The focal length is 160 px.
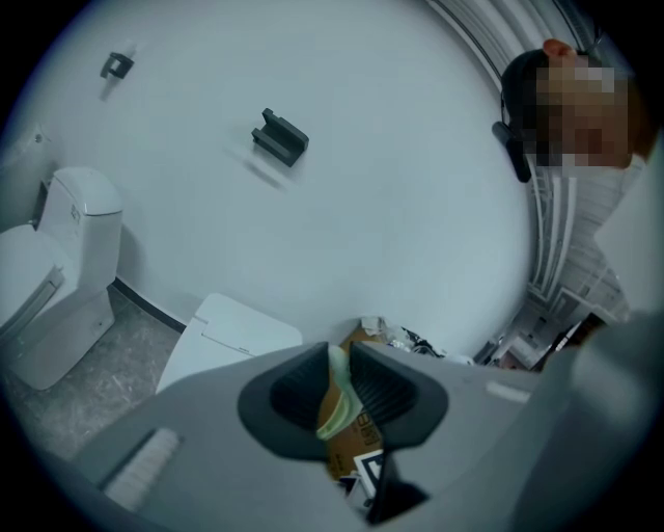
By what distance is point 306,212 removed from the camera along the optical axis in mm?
562

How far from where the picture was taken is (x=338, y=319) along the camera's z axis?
79.7 centimetres

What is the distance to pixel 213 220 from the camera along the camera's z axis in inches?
19.46

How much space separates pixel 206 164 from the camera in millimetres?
410

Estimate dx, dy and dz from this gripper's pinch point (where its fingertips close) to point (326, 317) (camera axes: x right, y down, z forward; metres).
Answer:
(-0.051, 0.216, 0.666)

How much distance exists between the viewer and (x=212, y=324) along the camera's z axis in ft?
1.27

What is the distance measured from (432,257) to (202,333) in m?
1.02

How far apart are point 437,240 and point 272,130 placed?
0.88m

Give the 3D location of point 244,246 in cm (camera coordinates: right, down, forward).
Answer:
(-35.4, -7.2, 56.0)

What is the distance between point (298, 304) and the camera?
0.71m

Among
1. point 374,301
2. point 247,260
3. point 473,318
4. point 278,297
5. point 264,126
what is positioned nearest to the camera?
point 264,126

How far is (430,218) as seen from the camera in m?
0.67

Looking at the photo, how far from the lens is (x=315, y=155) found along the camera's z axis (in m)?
0.49

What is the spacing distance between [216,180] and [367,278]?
75.1 cm

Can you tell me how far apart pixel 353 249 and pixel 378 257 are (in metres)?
0.13

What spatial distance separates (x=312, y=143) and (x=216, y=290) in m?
0.72

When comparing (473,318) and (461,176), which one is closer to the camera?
(461,176)

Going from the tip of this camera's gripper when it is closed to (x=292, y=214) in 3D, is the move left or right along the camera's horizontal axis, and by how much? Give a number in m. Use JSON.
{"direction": "left", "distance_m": 0.166}

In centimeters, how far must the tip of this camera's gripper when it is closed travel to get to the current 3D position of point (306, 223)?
52.7

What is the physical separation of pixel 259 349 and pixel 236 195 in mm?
538

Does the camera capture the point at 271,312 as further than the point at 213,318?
Yes

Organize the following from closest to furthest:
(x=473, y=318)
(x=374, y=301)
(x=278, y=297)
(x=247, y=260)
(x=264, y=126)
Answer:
(x=264, y=126) < (x=247, y=260) < (x=278, y=297) < (x=374, y=301) < (x=473, y=318)

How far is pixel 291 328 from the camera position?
611 mm

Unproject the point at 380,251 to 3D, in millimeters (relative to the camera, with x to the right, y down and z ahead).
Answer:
(206, -59, 688)

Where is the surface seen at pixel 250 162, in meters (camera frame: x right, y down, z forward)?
(-0.295, -0.359, 0.451)

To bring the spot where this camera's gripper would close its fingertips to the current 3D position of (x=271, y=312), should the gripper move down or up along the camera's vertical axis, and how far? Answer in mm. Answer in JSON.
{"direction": "down", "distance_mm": 172}
